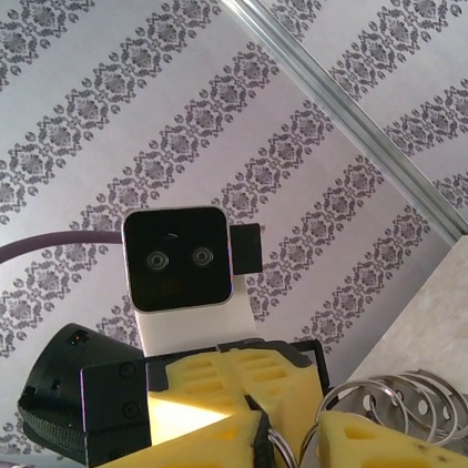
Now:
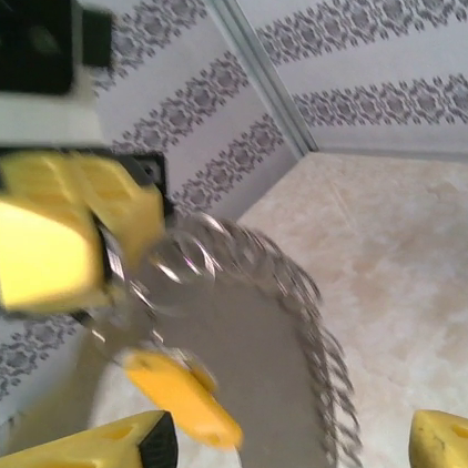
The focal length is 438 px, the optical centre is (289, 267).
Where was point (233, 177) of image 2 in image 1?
[382, 276]
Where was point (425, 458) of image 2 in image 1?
on the gripper
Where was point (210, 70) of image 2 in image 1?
[344, 177]
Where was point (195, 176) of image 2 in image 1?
[344, 283]
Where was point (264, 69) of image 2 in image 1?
[398, 162]
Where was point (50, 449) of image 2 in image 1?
on the gripper
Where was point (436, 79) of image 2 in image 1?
out of view
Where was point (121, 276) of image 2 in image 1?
moved
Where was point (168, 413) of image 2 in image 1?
on the gripper
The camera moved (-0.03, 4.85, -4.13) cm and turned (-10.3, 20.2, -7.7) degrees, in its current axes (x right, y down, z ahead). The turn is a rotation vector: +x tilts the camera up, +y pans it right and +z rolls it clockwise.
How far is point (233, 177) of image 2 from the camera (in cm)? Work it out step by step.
Match in image 1: (382, 276)
Lens distortion: small
With the camera's turn undone = (382, 276) rotated by (10.3, -20.2, 7.7) degrees = (229, 198)
Disparity in y = 198 − 177 = 21 px
Pixels from centre = 198 − 267 = -69 px
Depth = (focal length × move down − pixels from centre × move ahead) ÷ disparity = (438 × 4.85 − (-69) × (-4.13)) ÷ 21 = (2124.3 − 284.97) ÷ 21 = 1839.33 ÷ 21 = 87.6 cm
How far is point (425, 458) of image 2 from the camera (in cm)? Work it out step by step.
Match in image 1: it moves with the camera, so can't triangulate
Depth by eye ≈ 8.3 cm
